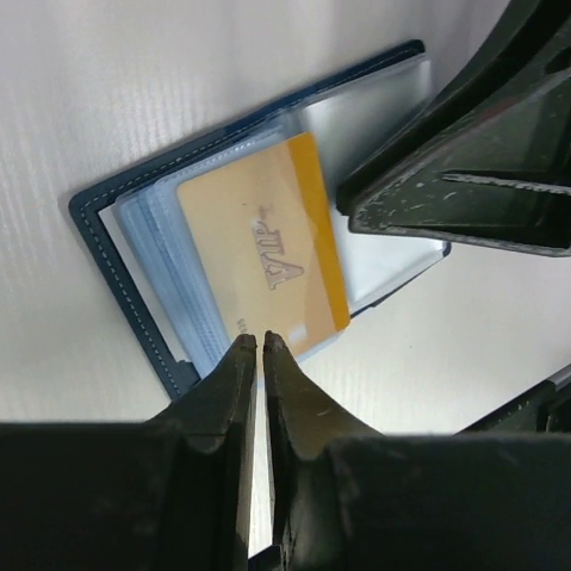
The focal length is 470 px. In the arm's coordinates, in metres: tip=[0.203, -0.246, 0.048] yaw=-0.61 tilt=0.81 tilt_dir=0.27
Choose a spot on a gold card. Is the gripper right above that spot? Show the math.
Gold card: pixel (256, 212)
Going straight down, the gripper lands at: (214, 318)
Gap right in the picture ~ 0.015 m
Gap up in the picture ~ 0.038 m
Picture right, in the arm's axes = (cos(yaw), sin(yaw)) = (cos(-0.61), sin(-0.61)) = (0.820, -0.573)
Picture up, in the arm's axes = (-sin(yaw), cos(yaw)) = (0.573, 0.820)
Move = gap right * picture right + gap up * picture up = 0.015 * (0.820, -0.573) + 0.038 * (0.573, 0.820) = (0.034, 0.023) m
Goal = tip + move = (0.203, -0.246) + (0.034, 0.023) = (0.237, -0.223) m
Length of the move = sqrt(0.034**2 + 0.023**2) = 0.041 m
Lined up (within 0.02 m)? 0.041 >= 0.02, so no
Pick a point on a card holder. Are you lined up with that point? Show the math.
Card holder: pixel (143, 190)
Going straight down, the gripper lands at: (214, 318)
Gap right in the picture ~ -0.024 m
Gap up in the picture ~ 0.049 m
Picture right, in the arm's axes = (cos(yaw), sin(yaw)) = (cos(-0.61), sin(-0.61)) = (0.820, -0.573)
Picture up, in the arm's axes = (-sin(yaw), cos(yaw)) = (0.573, 0.820)
Move = gap right * picture right + gap up * picture up = -0.024 * (0.820, -0.573) + 0.049 * (0.573, 0.820) = (0.008, 0.054) m
Goal = tip + move = (0.203, -0.246) + (0.008, 0.054) = (0.211, -0.192) m
Length of the move = sqrt(0.008**2 + 0.054**2) = 0.055 m
Lined up (within 0.02 m)? 0.055 >= 0.02, so no
